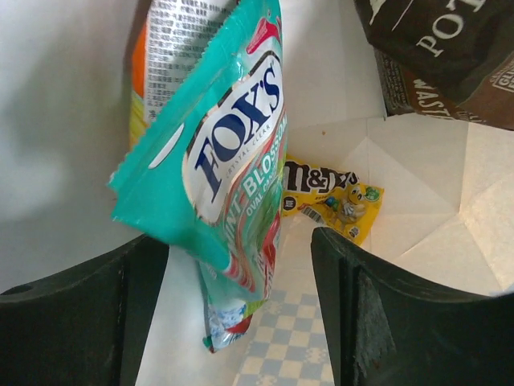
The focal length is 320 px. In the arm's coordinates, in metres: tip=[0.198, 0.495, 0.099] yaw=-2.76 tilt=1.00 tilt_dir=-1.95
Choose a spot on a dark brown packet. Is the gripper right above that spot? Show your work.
Dark brown packet: pixel (434, 48)
Going straight down, the gripper lands at: (239, 231)
Error right in the image ≈ 0.094 m
Error up in the image ≈ 0.089 m
Image right, in the arm's axes = (cos(yaw), sin(yaw)) = (cos(-2.76), sin(-2.76)) = (-0.928, -0.372)
Image up, in the arm's axes = (-sin(yaw), cos(yaw)) = (0.372, -0.928)
Move = error right × image right + error up × image up = 0.094 × (-0.928, -0.372) + 0.089 × (0.372, -0.928) = (-0.054, -0.118) m
Target = tip + move = (0.198, 0.495) + (-0.054, -0.118) = (0.144, 0.377) m
Length of the move = √((-0.054)² + (-0.118)²) = 0.130 m
Lined up (within 0.02 m)? 0.130 ≥ 0.02, so no
